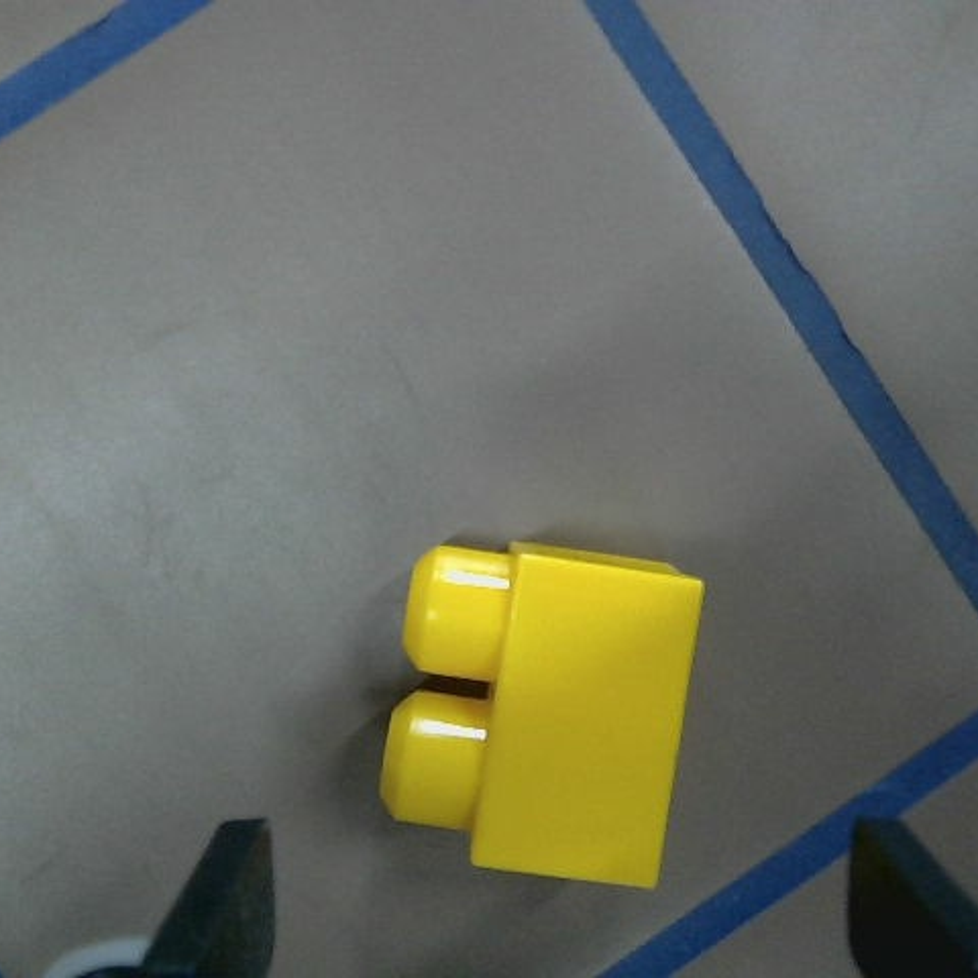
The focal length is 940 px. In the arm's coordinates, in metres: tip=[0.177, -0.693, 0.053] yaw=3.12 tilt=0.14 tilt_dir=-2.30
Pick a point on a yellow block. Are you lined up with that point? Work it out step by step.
Yellow block: pixel (555, 769)
Where the gripper would land: (548, 786)
Gap right in the image ≈ 0.002 m
Gap up in the image ≈ 0.004 m
Image right, in the arm's axes = (cos(yaw), sin(yaw)) = (cos(3.12), sin(3.12)) = (-1.000, 0.022)
Image up, in the arm's axes = (-sin(yaw), cos(yaw)) = (-0.022, -1.000)
Move = gap right × image right + gap up × image up = 0.002 × (-1.000, 0.022) + 0.004 × (-0.022, -1.000) = (-0.002, -0.004) m
Goal = tip + move = (0.177, -0.693) + (-0.002, -0.004) = (0.175, -0.697) m
Length of the move = √((-0.002)² + (-0.004)²) = 0.004 m
Lined up (within 0.02 m)? 0.004 < 0.02, so yes
